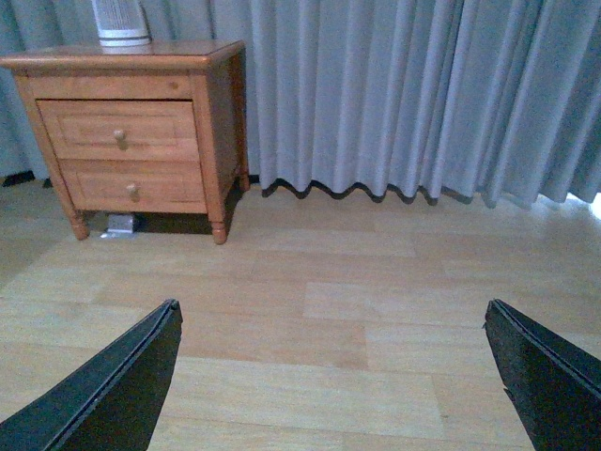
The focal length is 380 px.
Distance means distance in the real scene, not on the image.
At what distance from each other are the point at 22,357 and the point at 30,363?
0.03 metres

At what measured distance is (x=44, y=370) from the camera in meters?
0.72

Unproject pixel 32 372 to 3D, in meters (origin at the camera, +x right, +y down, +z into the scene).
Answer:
(-0.522, 0.278, 0.721)

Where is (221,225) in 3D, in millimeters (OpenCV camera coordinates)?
(-212, -13, 999)

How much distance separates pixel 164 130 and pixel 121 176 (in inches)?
7.22

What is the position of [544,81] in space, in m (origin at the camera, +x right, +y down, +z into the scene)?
(0.609, -0.372, 0.925)

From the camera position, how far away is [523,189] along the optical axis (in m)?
1.01

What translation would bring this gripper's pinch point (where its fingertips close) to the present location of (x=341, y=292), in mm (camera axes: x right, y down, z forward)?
(93, 133, 828)

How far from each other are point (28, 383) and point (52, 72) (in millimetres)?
651

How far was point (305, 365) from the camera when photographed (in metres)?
0.74

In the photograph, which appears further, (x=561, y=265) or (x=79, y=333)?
(x=561, y=265)

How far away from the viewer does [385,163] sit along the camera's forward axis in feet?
3.36

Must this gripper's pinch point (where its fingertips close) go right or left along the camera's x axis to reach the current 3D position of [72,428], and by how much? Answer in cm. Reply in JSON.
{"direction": "left", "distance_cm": 4.5}

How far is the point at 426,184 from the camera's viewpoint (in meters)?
1.05

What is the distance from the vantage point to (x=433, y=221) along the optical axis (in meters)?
1.20

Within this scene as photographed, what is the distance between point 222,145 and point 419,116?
20.20 inches

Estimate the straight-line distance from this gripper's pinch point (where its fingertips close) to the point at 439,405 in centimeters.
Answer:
66.9

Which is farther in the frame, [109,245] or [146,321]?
[109,245]

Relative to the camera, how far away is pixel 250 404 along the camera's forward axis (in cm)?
65.9

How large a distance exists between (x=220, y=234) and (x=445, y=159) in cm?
64.8

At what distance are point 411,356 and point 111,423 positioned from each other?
763 millimetres

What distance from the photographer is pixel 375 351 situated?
0.77 meters

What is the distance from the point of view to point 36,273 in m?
1.00

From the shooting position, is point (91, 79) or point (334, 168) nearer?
point (91, 79)

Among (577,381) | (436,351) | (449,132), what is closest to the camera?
(577,381)

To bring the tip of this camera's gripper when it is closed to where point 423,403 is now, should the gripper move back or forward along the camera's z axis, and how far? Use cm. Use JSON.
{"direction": "forward", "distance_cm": 55.9}

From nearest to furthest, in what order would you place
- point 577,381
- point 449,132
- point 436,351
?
1. point 577,381
2. point 436,351
3. point 449,132
